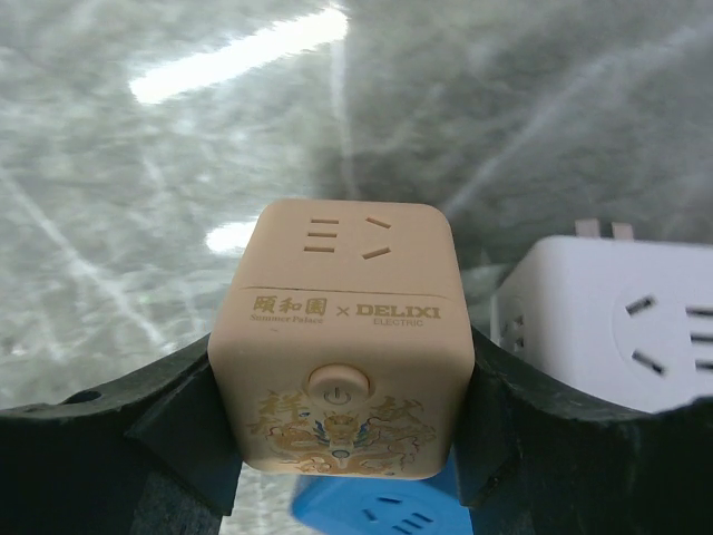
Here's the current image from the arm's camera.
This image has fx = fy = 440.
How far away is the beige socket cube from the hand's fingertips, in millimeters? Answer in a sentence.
The beige socket cube is 58 mm away.
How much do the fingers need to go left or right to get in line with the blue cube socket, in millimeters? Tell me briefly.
Roughly 4 mm left.
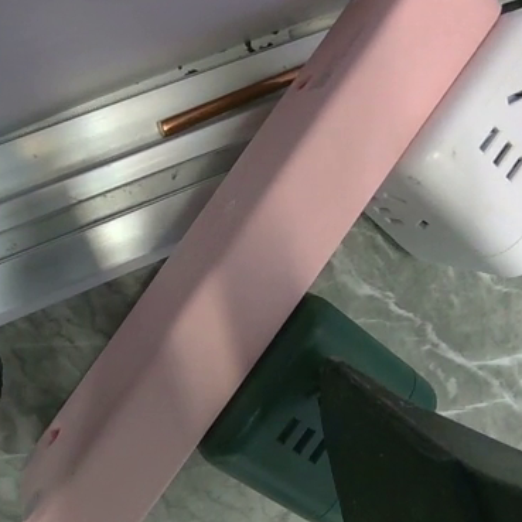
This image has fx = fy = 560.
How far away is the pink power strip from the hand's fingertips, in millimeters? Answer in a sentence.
The pink power strip is 39 mm away.
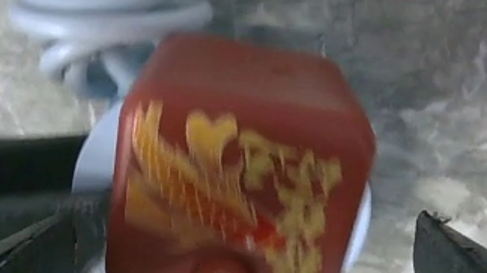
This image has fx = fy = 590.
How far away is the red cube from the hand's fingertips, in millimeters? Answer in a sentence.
The red cube is 28 mm away.
